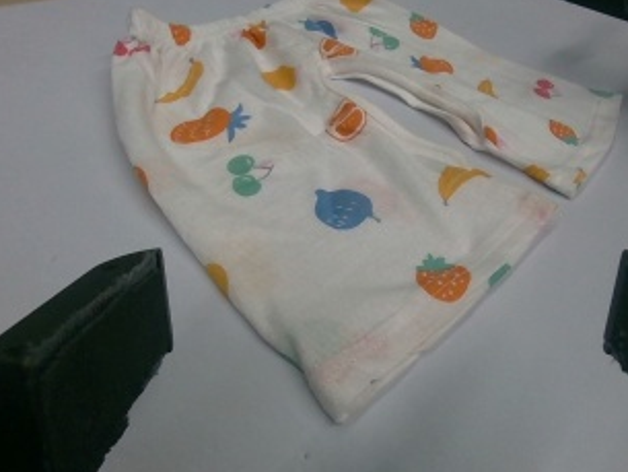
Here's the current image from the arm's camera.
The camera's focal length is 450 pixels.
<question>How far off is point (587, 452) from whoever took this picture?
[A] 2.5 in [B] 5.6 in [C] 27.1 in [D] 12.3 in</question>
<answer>B</answer>
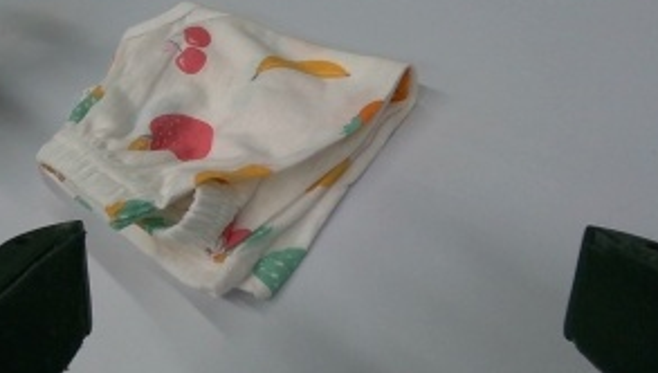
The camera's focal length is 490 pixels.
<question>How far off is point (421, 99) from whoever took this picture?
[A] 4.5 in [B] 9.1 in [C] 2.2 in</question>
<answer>B</answer>
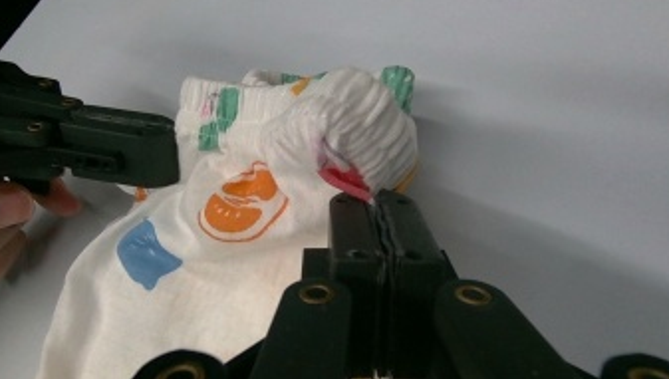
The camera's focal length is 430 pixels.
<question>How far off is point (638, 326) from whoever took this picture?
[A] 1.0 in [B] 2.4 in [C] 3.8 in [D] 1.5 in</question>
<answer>C</answer>
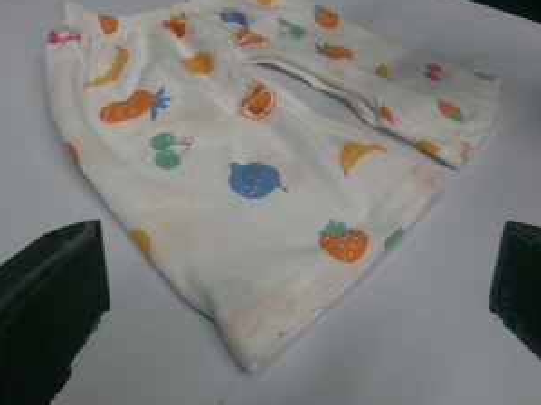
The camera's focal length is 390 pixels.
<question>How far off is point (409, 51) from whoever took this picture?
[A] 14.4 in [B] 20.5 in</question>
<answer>A</answer>
